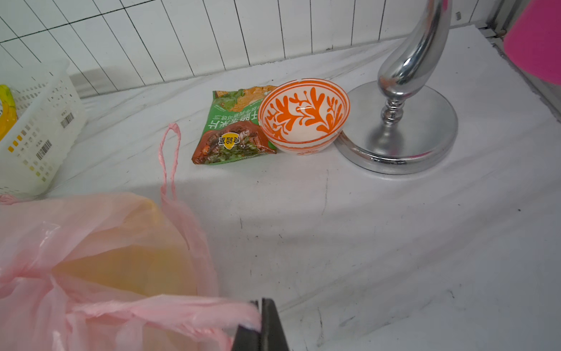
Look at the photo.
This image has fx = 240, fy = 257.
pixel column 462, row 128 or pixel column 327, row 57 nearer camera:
pixel column 462, row 128
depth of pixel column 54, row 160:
38.8 centimetres
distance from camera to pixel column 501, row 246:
24.3 centimetres
